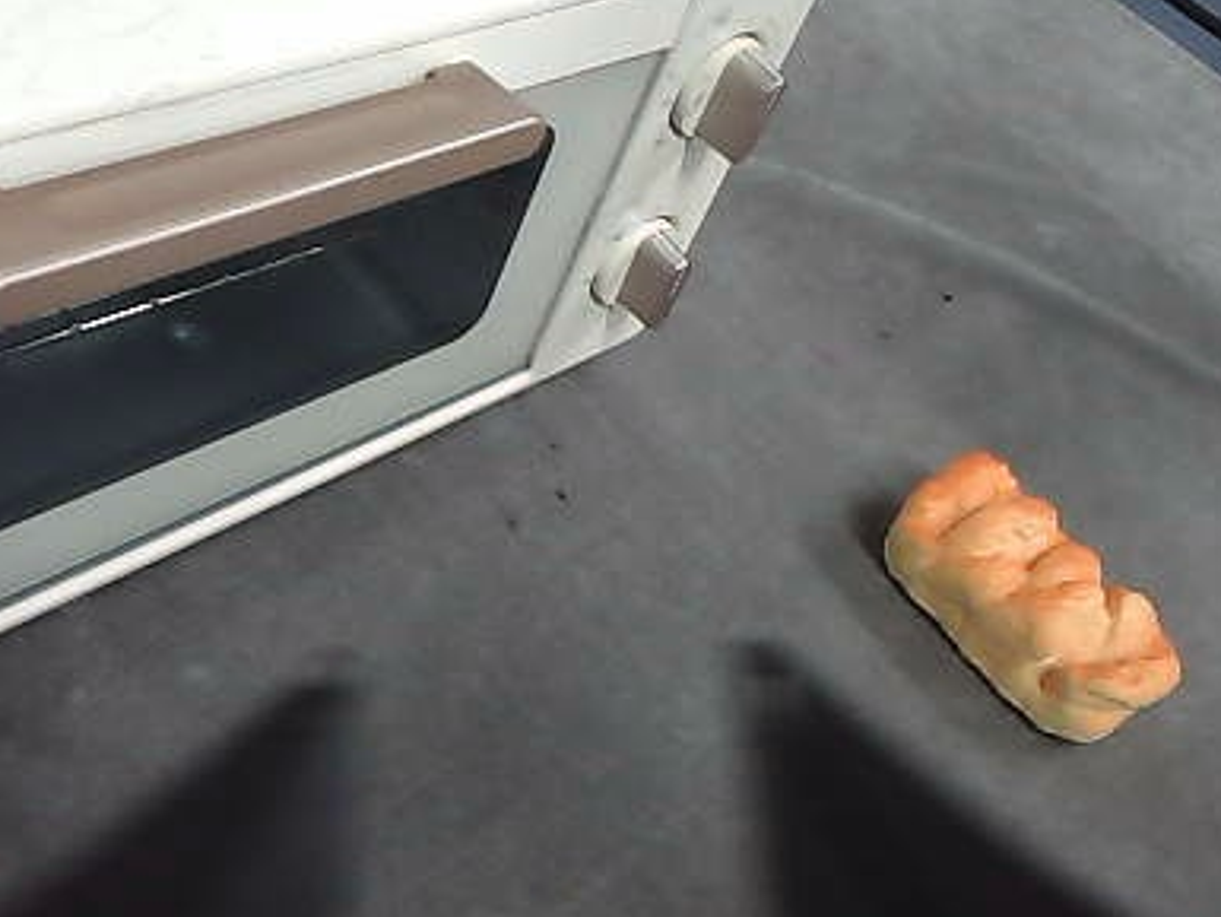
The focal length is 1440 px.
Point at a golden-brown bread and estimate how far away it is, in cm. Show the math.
Position in the image: (1032, 591)
Endpoints: (917, 489), (1141, 713)
Size in pixels = sqrt((1141 - 917)^2 + (713 - 489)^2) = 317 px
Physical size: about 10.6 cm
Distance from the camera = focal length * physical size / size in pixels = 1440 * 10.6 / 317 = 48.2 cm
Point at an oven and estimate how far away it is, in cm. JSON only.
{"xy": [150, 58], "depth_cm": 28.3}
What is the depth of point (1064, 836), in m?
0.482
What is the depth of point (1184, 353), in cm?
70.6
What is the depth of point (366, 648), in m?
0.445
